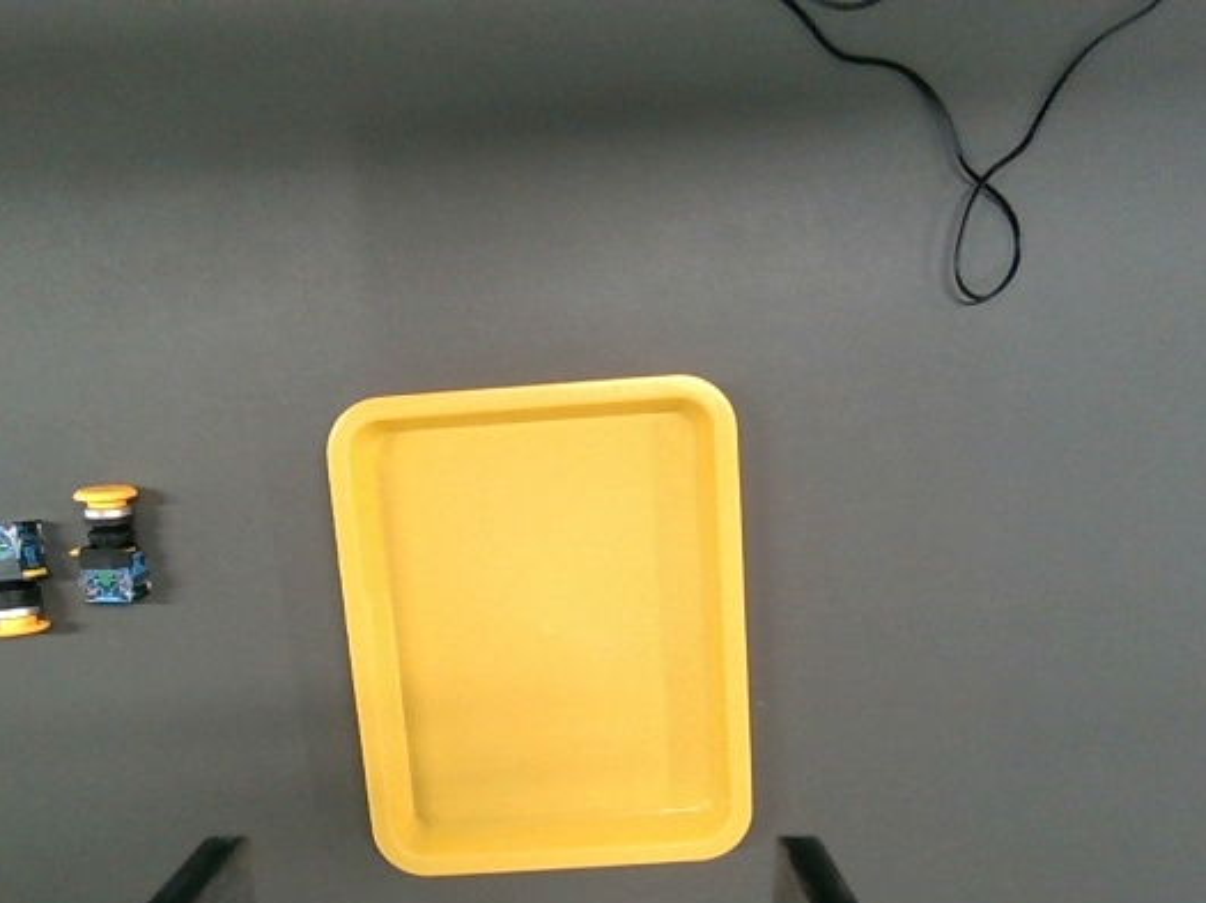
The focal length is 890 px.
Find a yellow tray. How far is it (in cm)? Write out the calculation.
Pixel: (543, 621)
Endpoints: (529, 386), (558, 870)
Size in pixels = √((558 - 529)² + (870 - 386)²) = 485 px
Physical size ≈ 33.8 cm
Distance = focal length · physical size / size in pixels = 890 · 33.8 / 485 = 62.0 cm
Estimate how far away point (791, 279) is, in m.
0.581
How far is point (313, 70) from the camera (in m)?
0.569
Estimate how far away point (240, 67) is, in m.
0.570
